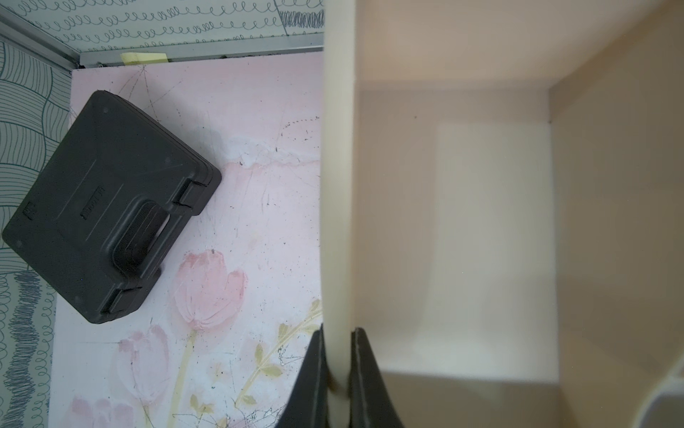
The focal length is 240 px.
> Which is the closer of the two, the point at x=105, y=44 or the point at x=137, y=267?
the point at x=137, y=267
> hey which is further back, the flat black case located at x=110, y=208 or the point at x=373, y=363
the flat black case located at x=110, y=208
> If you measured straight from the point at x=105, y=44 to the flat black case located at x=110, y=208 with a ruler, what would you get? No need to be exact. Say it as you would aloud.
twenty-nine centimetres
> How far does the point at x=137, y=267 sit from the point at x=275, y=183? No need to be exact. Say it as you would aloud.
twenty-one centimetres
> Would the point at x=303, y=148 be more than 81 centimetres from the camera in this shot? Write 1 for yes and 0 for no.
0
> What's the depth of the point at x=129, y=154 in this frame? No need to be exact. Say it as you would aloud.
thirty centimetres
> How far off is the point at x=228, y=402 from whoever took this picture? No need to be exact. Say it as you would aloud.
thirty-four centimetres
